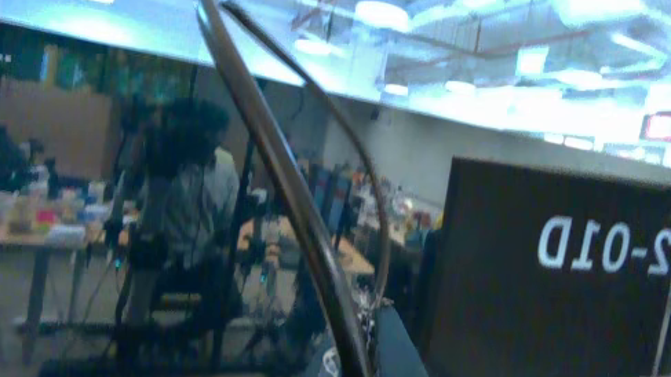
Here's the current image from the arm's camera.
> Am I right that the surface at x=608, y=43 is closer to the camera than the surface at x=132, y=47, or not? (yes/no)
No.
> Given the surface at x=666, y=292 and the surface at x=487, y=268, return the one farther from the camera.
It's the surface at x=666, y=292.
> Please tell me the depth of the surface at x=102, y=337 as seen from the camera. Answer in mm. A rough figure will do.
Looks like 557mm.
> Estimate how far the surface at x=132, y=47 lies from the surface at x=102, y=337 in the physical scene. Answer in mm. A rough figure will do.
~340mm
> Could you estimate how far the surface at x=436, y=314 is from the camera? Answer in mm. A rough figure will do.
It's 685mm away.
